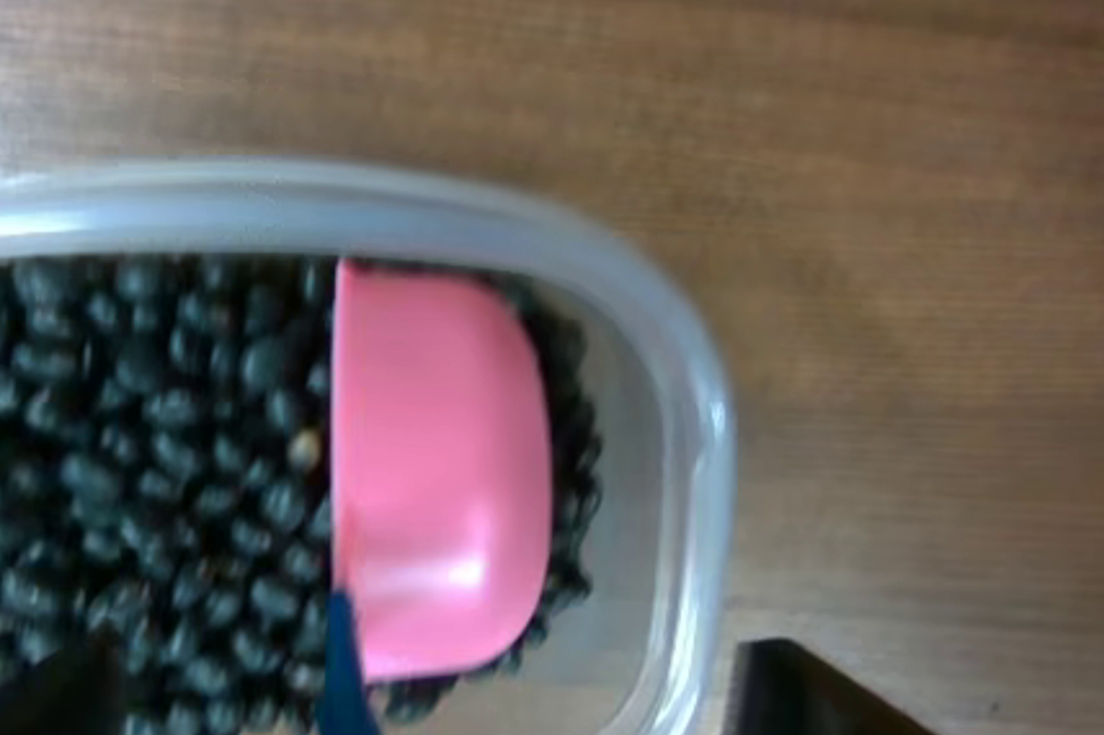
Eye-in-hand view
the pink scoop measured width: 34 millimeters
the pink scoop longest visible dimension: 65 millimeters
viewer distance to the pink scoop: 132 millimeters
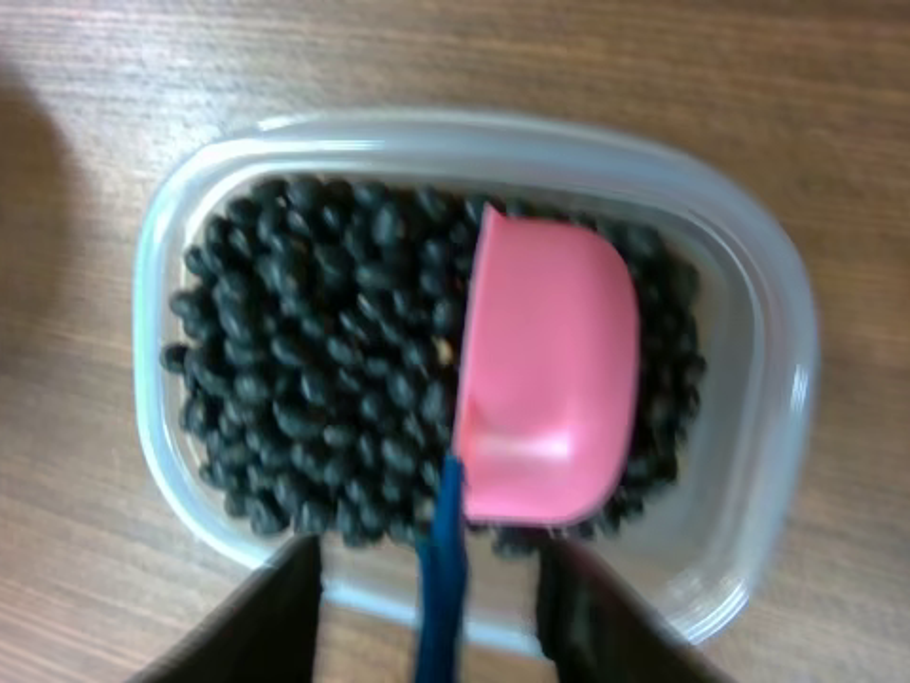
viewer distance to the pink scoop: 129 millimeters
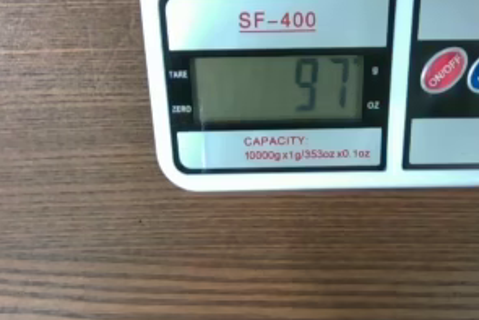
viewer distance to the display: 160 millimeters
